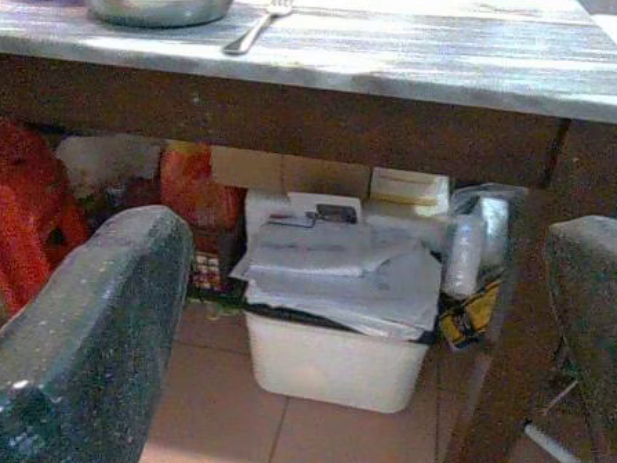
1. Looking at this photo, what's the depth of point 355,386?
99.4cm.
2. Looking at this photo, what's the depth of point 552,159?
46.9cm.
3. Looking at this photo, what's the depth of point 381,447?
97.2cm.
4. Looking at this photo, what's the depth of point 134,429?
7.7cm.
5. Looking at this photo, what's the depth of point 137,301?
7.5cm.
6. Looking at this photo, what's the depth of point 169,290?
8.9cm.
